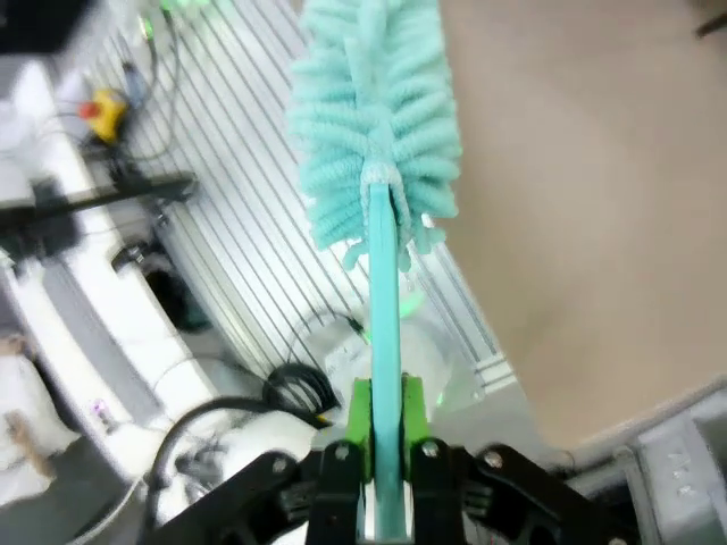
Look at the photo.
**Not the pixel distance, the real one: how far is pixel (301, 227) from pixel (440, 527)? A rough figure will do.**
roughly 0.61 m

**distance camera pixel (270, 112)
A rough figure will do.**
Close to 0.61 m.

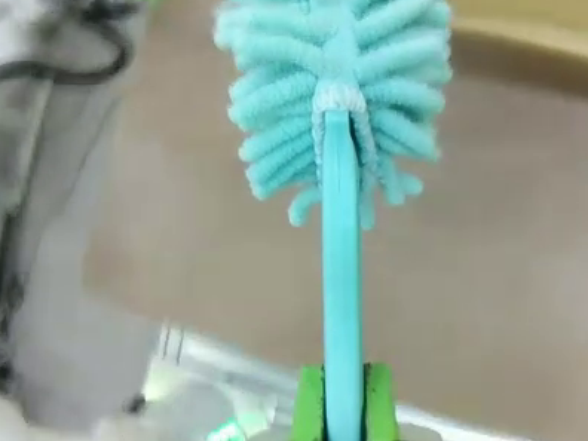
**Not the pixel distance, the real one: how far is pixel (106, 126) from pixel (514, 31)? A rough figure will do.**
roughly 1.74 m

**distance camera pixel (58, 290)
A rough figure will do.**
Close to 1.97 m.

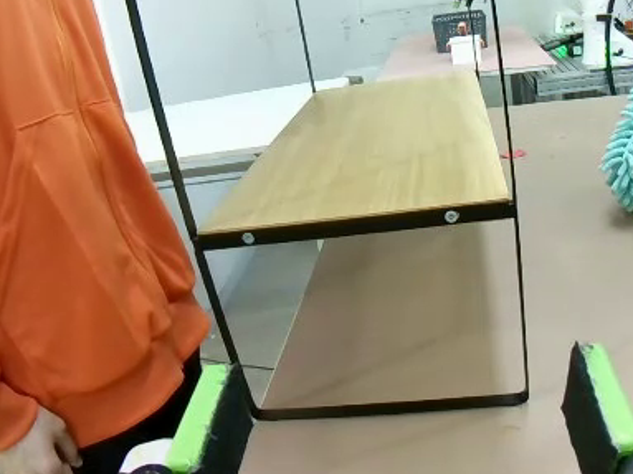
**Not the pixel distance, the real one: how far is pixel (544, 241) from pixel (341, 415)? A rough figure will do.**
roughly 0.30 m

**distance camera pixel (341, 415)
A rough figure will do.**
Close to 0.43 m.

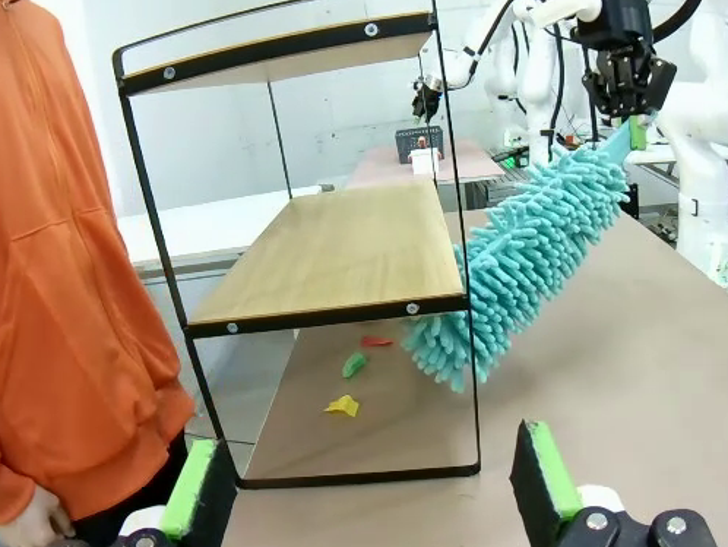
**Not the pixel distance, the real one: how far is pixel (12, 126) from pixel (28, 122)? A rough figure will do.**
roughly 0.04 m

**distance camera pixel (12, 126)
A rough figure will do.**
Close to 0.42 m.

